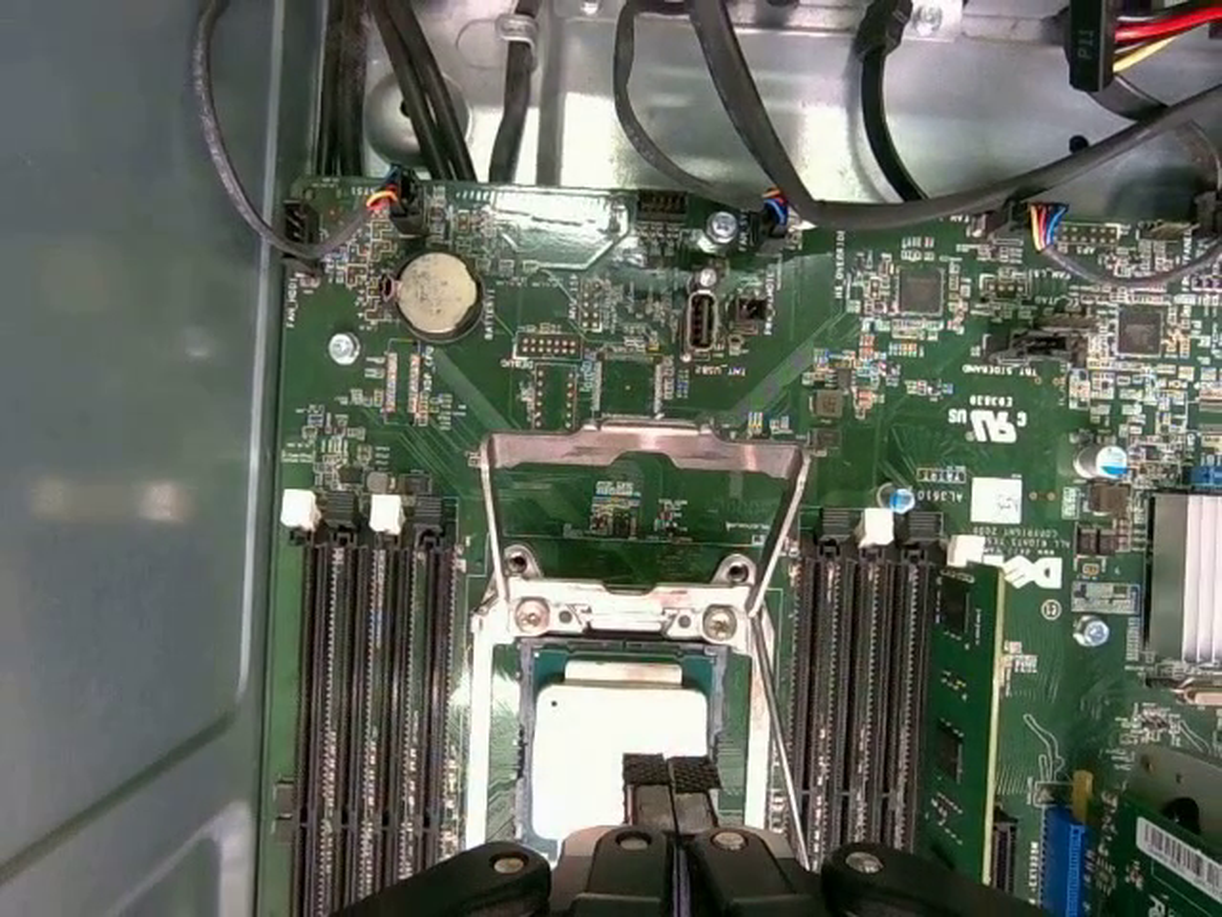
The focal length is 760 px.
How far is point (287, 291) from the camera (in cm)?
19.2
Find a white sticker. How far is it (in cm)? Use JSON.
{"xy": [995, 495], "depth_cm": 19.4}
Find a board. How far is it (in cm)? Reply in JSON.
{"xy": [854, 348], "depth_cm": 19.4}
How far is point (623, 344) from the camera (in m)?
0.193
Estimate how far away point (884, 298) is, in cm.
19.4
